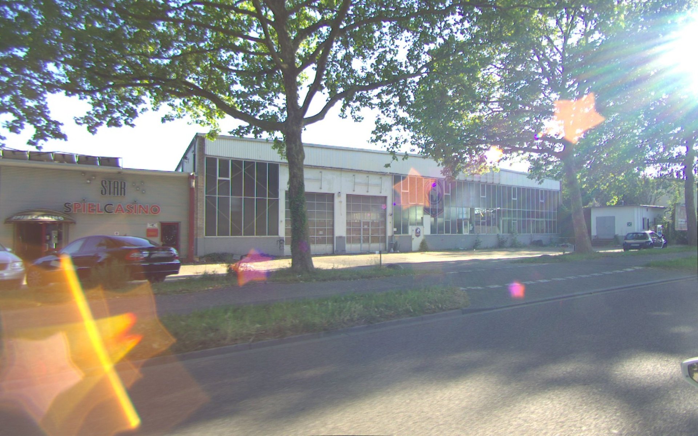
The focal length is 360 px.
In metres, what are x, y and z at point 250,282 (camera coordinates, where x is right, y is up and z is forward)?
(-2.37, -1.38, 8.35)

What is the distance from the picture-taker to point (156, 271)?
32.3 ft

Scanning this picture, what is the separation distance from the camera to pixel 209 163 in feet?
74.8

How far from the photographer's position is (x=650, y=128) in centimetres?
2185

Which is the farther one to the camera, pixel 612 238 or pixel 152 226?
pixel 612 238

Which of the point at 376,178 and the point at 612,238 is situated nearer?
the point at 376,178

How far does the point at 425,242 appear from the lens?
1258 inches

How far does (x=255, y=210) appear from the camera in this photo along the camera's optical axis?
79.9 ft

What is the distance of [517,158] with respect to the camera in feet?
86.2

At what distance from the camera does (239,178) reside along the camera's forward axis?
2371cm

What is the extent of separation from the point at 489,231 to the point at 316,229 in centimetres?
1935

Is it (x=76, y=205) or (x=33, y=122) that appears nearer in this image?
(x=33, y=122)

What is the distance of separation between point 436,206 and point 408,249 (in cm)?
528

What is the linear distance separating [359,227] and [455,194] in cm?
1120

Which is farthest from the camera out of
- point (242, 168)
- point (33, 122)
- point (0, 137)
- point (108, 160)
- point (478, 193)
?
point (478, 193)

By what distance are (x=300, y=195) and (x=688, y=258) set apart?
1580cm

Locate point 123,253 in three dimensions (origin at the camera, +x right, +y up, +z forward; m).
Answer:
(-5.89, -0.81, 9.23)

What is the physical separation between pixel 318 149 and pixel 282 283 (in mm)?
19338

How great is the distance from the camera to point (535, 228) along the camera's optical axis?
41.0 metres

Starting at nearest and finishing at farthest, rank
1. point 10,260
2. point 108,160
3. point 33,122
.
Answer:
point 10,260 → point 33,122 → point 108,160

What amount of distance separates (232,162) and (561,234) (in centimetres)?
3801

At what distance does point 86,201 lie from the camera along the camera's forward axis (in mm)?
19394

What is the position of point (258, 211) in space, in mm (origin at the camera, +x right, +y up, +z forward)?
(-6395, 595, 24478)
